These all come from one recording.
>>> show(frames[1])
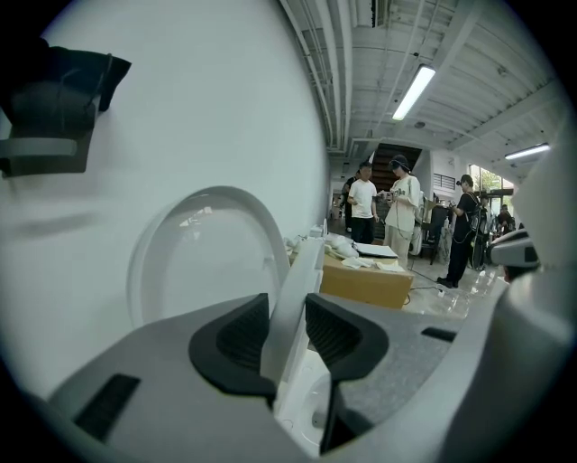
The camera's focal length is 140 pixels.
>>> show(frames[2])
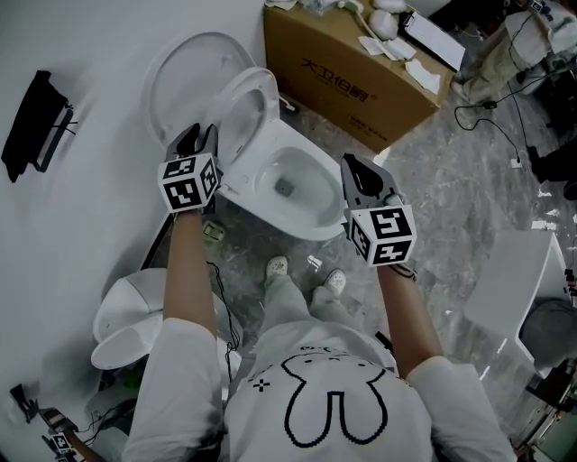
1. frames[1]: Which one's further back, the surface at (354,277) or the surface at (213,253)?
The surface at (354,277) sits farther back.
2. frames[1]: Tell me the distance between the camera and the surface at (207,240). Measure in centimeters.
Roughly 19.3cm.
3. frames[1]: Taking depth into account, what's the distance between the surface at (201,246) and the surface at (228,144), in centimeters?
Roughly 37.1cm in a straight line.
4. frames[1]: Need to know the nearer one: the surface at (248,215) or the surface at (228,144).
The surface at (248,215).
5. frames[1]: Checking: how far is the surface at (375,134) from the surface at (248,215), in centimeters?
My estimate is 386.7cm.
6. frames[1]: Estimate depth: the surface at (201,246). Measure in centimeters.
I'd say 18.1cm.
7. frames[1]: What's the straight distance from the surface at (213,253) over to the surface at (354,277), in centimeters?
roughly 67.7cm
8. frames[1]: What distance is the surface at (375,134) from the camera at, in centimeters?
Its depth is about 254.5cm.
